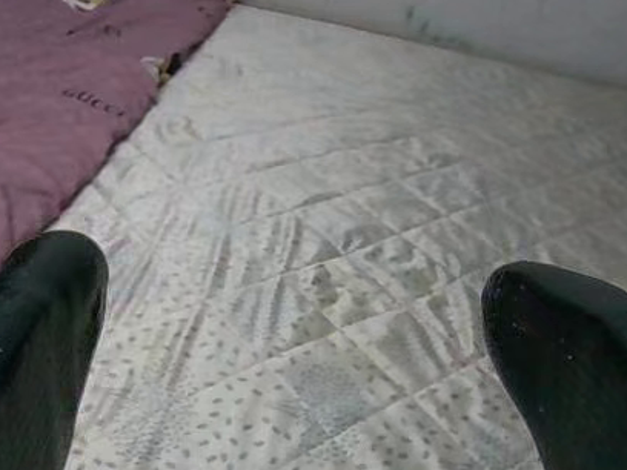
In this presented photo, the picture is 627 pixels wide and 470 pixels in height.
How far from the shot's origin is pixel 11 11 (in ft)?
3.30

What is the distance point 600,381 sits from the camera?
0.244 ft

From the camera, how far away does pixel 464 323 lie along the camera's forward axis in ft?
2.21

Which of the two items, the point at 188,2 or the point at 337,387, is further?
the point at 188,2

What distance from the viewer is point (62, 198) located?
0.68 meters

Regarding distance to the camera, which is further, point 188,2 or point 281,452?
point 188,2

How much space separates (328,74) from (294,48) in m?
0.12

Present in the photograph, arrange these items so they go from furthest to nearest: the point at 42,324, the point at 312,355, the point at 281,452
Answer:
the point at 312,355 → the point at 281,452 → the point at 42,324

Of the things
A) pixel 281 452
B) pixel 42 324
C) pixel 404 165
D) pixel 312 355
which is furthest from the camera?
pixel 404 165

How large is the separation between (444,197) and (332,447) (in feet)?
1.50

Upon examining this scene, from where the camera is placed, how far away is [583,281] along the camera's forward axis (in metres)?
0.09

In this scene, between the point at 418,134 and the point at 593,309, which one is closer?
the point at 593,309

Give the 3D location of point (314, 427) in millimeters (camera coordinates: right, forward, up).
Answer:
(-1, 522, -161)

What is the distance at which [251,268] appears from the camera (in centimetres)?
66.9

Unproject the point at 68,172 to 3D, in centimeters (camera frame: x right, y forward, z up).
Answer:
(-28.6, 70.7, 7.2)

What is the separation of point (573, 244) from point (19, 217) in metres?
0.68

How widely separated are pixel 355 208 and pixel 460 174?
0.21m

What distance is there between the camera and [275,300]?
637mm

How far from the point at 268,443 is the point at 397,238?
0.34 meters

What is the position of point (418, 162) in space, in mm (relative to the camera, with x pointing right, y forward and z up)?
(152, 941, 107)

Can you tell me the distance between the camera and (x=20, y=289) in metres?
0.07

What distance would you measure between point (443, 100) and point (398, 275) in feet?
1.76

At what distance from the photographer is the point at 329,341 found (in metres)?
0.61
